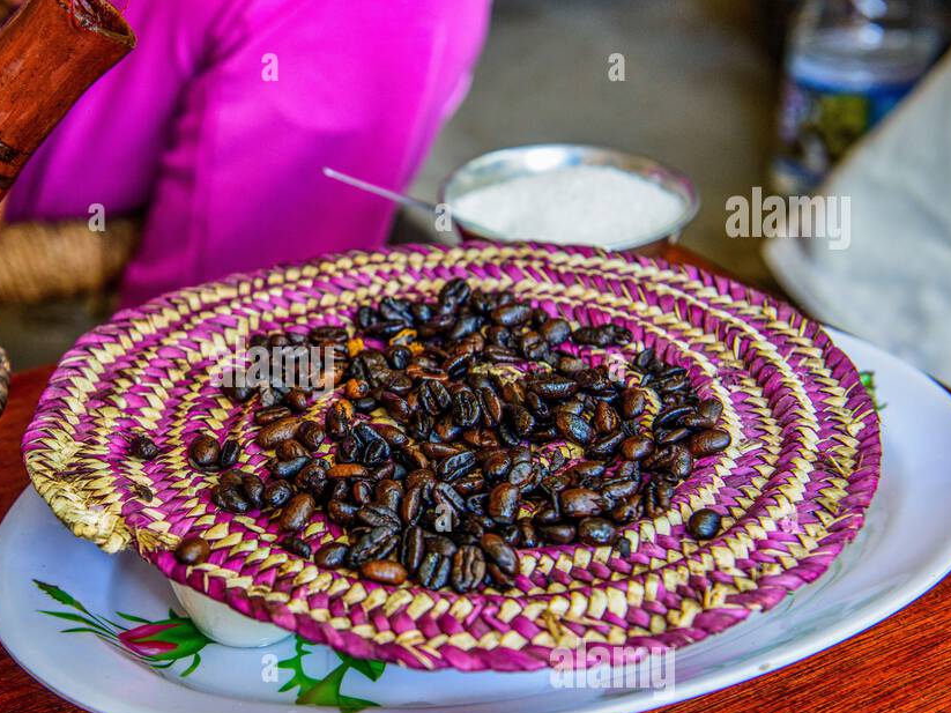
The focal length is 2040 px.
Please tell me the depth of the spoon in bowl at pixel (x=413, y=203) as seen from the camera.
approx. 0.923 m
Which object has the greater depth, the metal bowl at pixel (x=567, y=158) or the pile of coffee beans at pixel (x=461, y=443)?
the metal bowl
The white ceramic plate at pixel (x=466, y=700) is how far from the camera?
approx. 0.670 m
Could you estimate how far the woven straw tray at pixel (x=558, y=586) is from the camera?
approx. 0.635 m
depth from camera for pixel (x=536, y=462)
approx. 0.683 m
